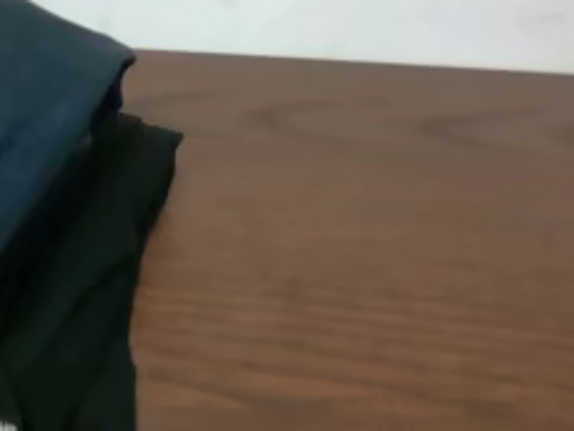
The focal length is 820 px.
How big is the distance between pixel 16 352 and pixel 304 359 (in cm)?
12.7

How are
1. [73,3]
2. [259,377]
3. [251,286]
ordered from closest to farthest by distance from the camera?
[259,377], [251,286], [73,3]

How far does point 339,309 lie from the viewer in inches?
14.88

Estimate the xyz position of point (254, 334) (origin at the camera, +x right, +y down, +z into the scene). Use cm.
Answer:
(-1.5, 5.1, 35.7)

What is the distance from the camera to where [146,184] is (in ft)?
1.224

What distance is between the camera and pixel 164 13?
0.575 metres

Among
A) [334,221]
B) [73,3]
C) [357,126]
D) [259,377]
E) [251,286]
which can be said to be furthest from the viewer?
[73,3]

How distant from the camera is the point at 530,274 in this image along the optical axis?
0.418 m

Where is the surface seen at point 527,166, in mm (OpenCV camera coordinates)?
(142, -30, 507)

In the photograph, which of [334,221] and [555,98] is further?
[555,98]

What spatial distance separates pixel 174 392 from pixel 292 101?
0.270m

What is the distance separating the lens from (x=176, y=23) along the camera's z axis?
1.904 feet

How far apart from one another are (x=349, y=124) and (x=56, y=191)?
27.8cm

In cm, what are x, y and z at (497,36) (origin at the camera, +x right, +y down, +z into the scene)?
(15.0, -13.1, 60.6)

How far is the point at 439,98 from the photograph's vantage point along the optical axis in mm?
570

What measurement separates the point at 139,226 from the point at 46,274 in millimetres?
72

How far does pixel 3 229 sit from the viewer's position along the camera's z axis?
249 mm

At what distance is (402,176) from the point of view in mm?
482

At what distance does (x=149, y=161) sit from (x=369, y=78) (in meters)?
0.248

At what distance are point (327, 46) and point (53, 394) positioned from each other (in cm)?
38.8

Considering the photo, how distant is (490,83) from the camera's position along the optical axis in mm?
603

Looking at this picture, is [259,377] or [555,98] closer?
[259,377]

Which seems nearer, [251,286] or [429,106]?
[251,286]
